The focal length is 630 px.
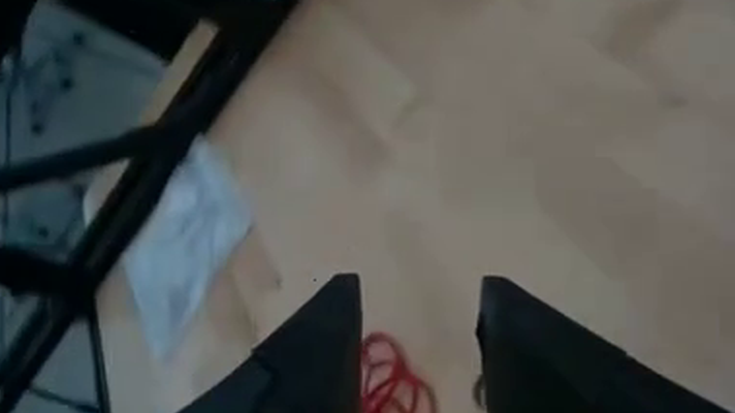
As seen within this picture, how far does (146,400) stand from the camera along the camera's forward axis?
0.557 meters

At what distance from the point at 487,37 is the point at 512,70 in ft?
0.126

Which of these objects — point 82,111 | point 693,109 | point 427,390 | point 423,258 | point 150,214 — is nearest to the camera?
point 693,109

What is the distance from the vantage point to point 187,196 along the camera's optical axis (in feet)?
2.059

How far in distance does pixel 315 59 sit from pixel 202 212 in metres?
0.179

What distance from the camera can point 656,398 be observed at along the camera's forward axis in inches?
2.51

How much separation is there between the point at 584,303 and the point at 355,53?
11.54 inches

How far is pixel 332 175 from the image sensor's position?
0.481 m

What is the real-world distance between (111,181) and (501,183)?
53.2cm

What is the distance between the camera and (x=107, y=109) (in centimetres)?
297.0

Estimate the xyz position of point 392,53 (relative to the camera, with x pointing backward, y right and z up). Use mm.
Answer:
(-482, 19, 117)

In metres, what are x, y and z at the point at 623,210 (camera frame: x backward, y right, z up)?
(-0.310, 0.125, -0.002)

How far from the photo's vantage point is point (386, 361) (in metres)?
0.379

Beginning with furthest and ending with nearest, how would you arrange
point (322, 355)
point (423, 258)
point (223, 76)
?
point (223, 76), point (423, 258), point (322, 355)

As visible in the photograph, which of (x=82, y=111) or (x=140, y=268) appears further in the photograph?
(x=82, y=111)

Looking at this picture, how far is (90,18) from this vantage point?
90.6 centimetres

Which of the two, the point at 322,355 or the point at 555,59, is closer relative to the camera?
the point at 322,355

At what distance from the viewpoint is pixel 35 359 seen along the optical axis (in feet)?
2.442

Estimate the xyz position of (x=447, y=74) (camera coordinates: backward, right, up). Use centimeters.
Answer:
(-43.1, 5.4, 9.0)

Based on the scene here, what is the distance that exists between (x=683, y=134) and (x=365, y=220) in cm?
20.9

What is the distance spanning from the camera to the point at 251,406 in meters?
0.063

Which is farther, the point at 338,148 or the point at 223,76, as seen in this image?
the point at 223,76

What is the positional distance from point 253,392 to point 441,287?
31.3cm
